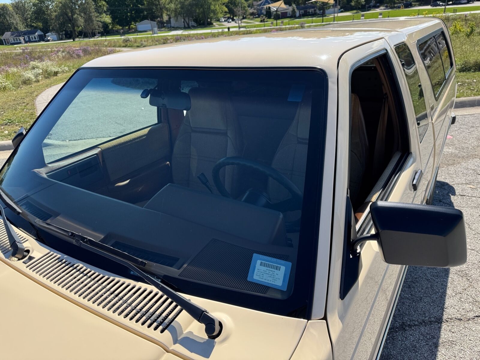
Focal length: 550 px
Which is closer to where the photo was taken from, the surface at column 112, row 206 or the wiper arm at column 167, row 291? The wiper arm at column 167, row 291
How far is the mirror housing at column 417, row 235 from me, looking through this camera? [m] ~1.24 metres
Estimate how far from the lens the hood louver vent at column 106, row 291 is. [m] ~1.32 metres
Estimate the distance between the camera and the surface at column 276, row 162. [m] ~1.46 metres
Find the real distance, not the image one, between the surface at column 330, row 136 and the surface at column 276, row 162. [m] ~0.18 metres
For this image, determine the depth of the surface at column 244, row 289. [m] ~1.28 metres
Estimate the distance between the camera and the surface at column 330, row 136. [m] ~1.34 metres
